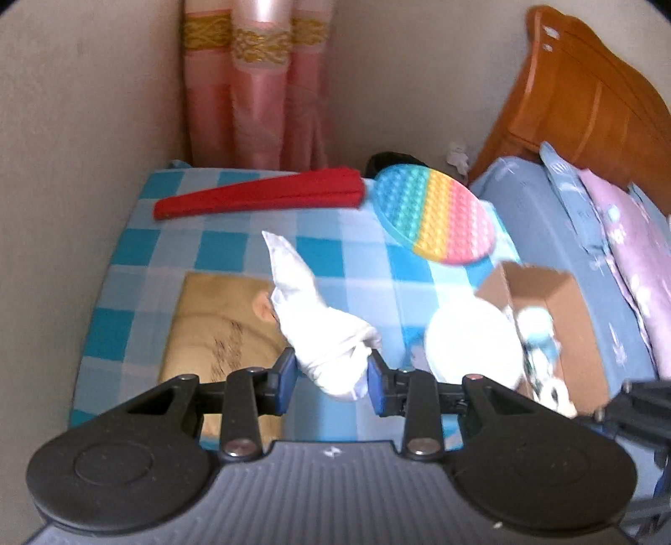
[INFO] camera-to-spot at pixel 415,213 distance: 16.4 inches.
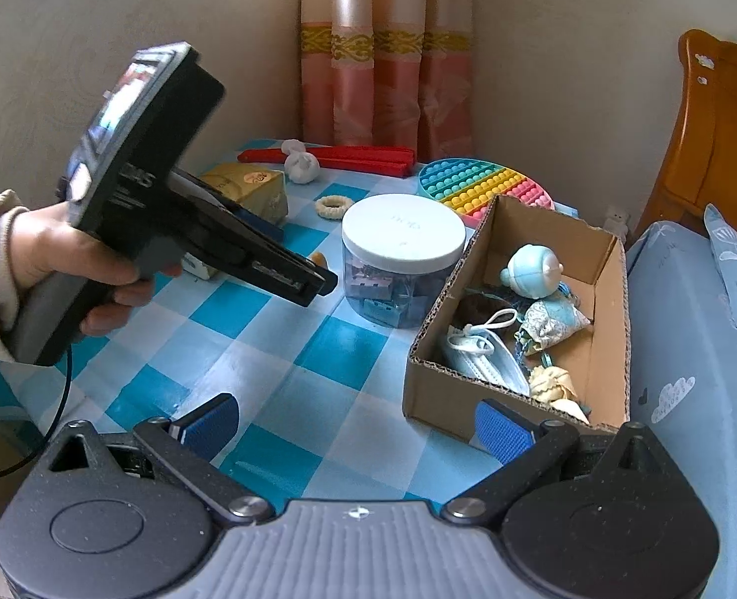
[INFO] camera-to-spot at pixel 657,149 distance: 32.0 inches.
